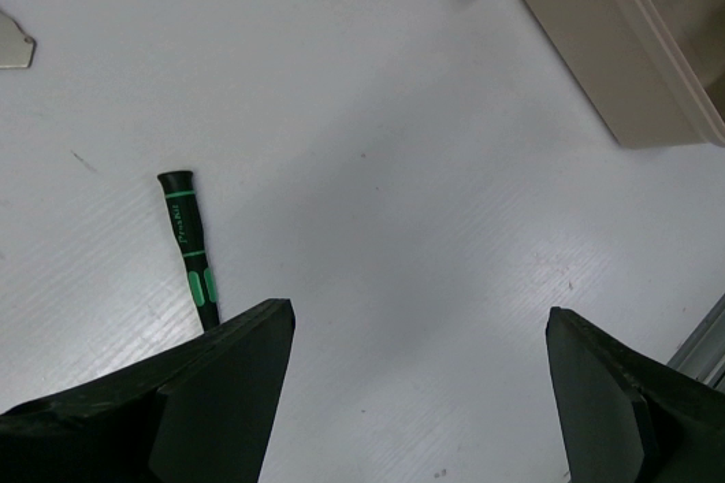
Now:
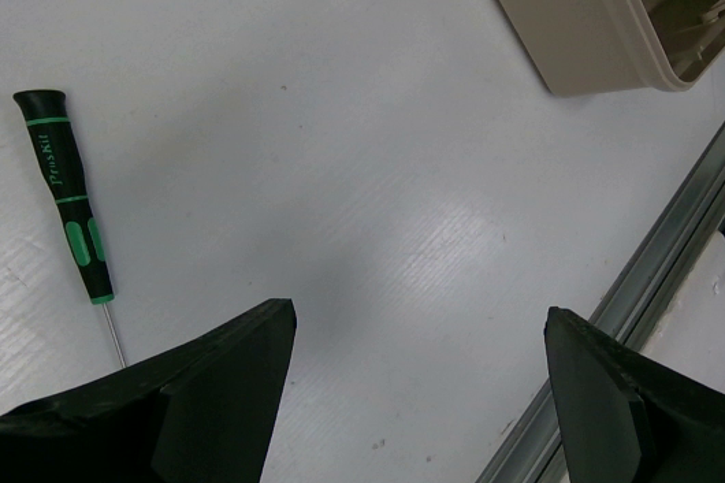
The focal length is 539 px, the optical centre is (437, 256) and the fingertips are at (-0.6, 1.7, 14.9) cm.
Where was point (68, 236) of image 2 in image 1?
[190, 282]
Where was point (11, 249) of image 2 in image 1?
[151, 291]
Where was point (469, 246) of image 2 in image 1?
[534, 294]
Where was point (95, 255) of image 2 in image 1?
[208, 297]
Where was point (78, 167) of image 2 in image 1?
[199, 228]
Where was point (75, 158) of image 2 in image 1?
[197, 221]
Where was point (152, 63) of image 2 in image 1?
[257, 143]
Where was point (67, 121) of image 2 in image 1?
[193, 193]
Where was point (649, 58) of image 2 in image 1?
[702, 117]
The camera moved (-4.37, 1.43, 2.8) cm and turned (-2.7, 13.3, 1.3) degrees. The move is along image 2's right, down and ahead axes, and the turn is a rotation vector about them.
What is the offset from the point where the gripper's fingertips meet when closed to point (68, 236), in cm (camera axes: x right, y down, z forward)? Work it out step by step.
Match in image 1: (190, 282)
Lens distortion: small
Corrected for the turn = (190, 282) rotated by (2.7, -13.3, -1.3) degrees = (18, 266)
Shift in x = 18 − 68 = -50 px
Pixels from centre = 18 − 437 = -419 px
Depth = (focal length × move right − pixels from centre × move ahead) ÷ shift = (539 × (-4.37) − (-419) × 2.8) ÷ (-50) = (-2355.43 − (-1173.2)) ÷ (-50) = -1182.23 ÷ (-50) = 23.6 cm
Right of the camera ≈ -16.4 cm
Down from the camera ≈ -0.9 cm
From the fingertips = (right, down, depth) − fingertips = (-16.4, -0.9, 23.6) − (-0.6, 1.7, 14.9) = (-15.8, -2.6, 8.7) cm
Between the fingers? no
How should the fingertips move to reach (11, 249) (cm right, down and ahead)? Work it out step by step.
Match in image 1: (151, 291)
Lens distortion: small
Corrected for the turn = (151, 291) rotated by (2.7, -13.3, -1.3) degrees = (-34, 278)
Shift in x = -34 − 11 = -45 px
Pixels from centre = -34 − 437 = -471 px
Depth = (focal length × move right − pixels from centre × move ahead) ÷ shift = (539 × (-4.37) − (-471) × 2.8) ÷ (-45) = (-2355.43 − (-1318.8)) ÷ (-45) = -1036.63 ÷ (-45) = 23.0 cm
Right of the camera ≈ -18.4 cm
Down from the camera ≈ -0.3 cm
From the fingertips = (right, down, depth) − fingertips = (-18.4, -0.3, 23.0) − (-0.6, 1.7, 14.9) = (-17.8, -2.0, 8.1) cm
Between the fingers? no
